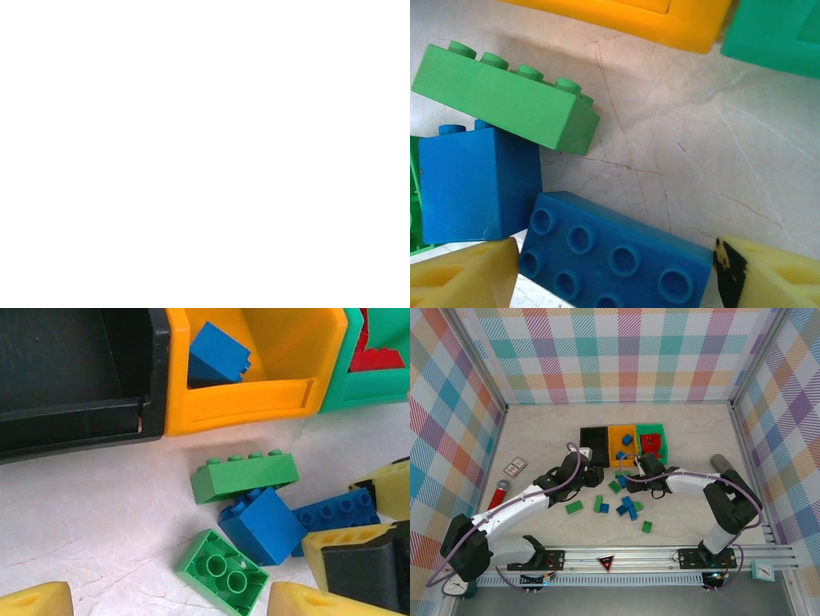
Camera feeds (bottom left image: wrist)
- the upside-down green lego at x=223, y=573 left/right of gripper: right
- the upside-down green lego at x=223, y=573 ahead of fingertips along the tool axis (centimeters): 10
